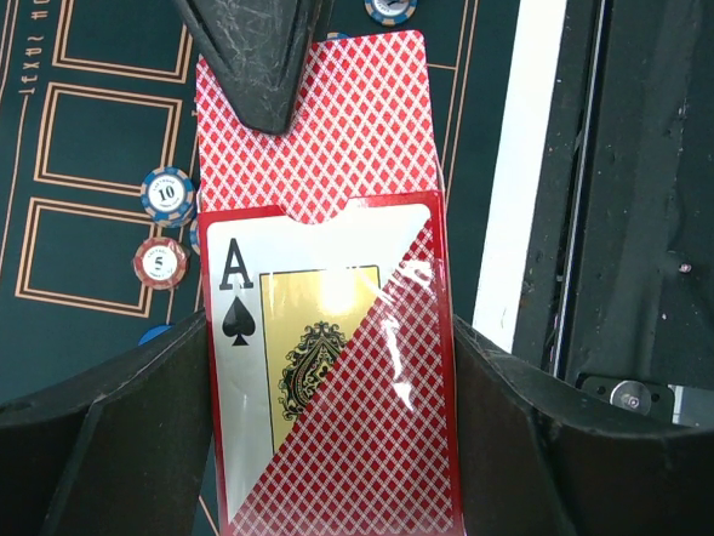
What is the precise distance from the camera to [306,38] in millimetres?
116

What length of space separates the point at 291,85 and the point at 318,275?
0.05 meters

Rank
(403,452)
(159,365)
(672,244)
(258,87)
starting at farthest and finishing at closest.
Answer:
(672,244) → (258,87) → (159,365) → (403,452)

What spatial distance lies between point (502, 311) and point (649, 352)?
114 millimetres

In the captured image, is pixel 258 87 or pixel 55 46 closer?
pixel 258 87

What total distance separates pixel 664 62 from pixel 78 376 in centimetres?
43.3

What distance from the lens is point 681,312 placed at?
35.8 centimetres

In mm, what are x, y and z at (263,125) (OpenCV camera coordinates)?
(-24, -36, 121)

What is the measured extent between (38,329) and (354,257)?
1.151ft

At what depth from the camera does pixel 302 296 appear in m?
0.12

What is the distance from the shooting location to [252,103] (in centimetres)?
11.9

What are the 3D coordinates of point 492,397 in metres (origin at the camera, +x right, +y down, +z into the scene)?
(0.026, 0.025, 0.091)

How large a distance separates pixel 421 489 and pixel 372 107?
100mm

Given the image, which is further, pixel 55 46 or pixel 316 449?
pixel 55 46

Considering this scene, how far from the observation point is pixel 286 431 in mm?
120

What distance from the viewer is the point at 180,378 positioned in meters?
0.10

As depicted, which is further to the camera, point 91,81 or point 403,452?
point 91,81

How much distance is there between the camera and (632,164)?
1.188 feet

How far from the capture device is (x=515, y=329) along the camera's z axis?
363mm

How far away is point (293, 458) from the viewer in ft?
0.40

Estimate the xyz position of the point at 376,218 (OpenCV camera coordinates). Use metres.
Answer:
(0.005, -0.013, 0.123)

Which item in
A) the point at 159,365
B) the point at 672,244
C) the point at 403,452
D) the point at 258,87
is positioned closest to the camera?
the point at 403,452
